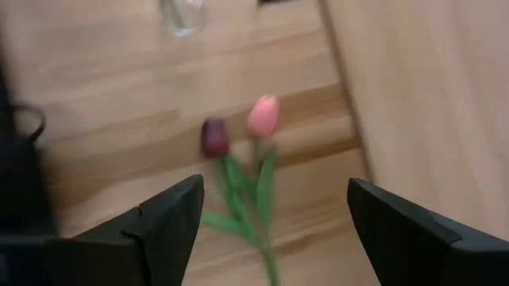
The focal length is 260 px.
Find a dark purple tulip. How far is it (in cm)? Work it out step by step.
Location: (213, 137)
Edges: (215, 118), (215, 158)
Apparent span = 158 - 118 = 40 px
Actual span ≈ 4.8 cm
Depth = focal length * actual span / apparent span = 260 * 4.8 / 40 = 31.2 cm
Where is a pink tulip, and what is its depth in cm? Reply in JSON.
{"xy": [263, 115], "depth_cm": 28.8}
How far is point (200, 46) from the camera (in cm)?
31.1
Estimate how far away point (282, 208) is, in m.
0.316
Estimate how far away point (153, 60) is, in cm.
30.4
